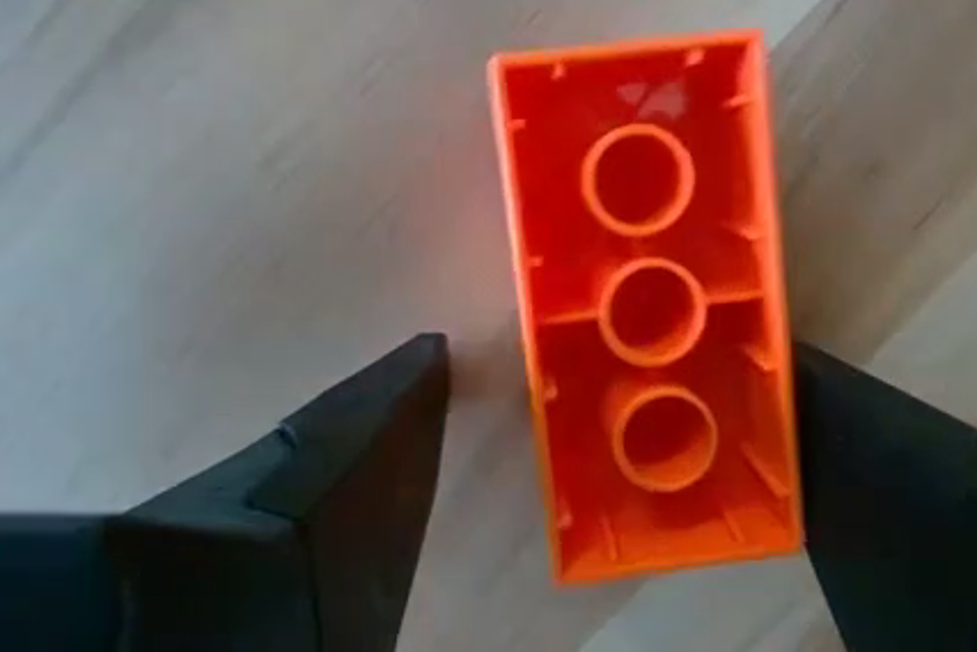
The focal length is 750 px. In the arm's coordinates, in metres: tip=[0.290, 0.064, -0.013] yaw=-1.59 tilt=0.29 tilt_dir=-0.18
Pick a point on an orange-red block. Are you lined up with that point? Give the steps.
Orange-red block: pixel (657, 304)
Where the gripper would land: (618, 375)
Error right in the image ≈ 0.002 m
Error up in the image ≈ 0.013 m
Image right, in the arm's axes = (cos(yaw), sin(yaw)) = (cos(-1.59), sin(-1.59)) = (-0.019, -1.000)
Image up, in the arm's axes = (-sin(yaw), cos(yaw)) = (1.000, -0.019)
Move = error right × image right + error up × image up = 0.002 × (-0.019, -1.000) + 0.013 × (1.000, -0.019) = (0.013, -0.002) m
Target = tip + move = (0.290, 0.064) + (0.013, -0.002) = (0.303, 0.062) m
Length of the move = √(0.013² + (-0.002)²) = 0.013 m
Lined up (within 0.02 m)? 0.013 < 0.02, so yes
